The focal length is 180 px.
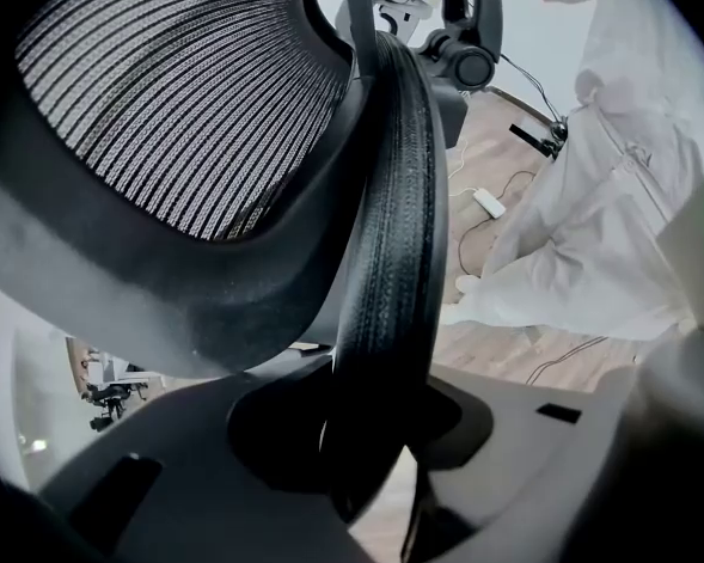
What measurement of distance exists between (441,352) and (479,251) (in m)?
0.586

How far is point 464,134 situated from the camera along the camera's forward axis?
105.5 centimetres

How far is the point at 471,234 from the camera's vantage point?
2.950 ft

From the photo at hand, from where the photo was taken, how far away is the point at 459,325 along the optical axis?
0.815 metres

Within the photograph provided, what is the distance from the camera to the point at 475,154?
0.992 meters

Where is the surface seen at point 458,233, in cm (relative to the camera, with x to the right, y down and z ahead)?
(61.3, -27.4, 92.5)

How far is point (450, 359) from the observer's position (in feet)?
2.570

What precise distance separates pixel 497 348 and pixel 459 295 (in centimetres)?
33.8

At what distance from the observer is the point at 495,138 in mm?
966

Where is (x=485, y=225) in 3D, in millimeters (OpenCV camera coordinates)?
(787, -327, 881)

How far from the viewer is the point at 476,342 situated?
76.8cm

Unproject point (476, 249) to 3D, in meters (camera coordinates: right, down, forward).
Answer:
(0.694, -0.177, 0.875)

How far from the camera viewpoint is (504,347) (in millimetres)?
715

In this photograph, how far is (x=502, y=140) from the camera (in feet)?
3.092
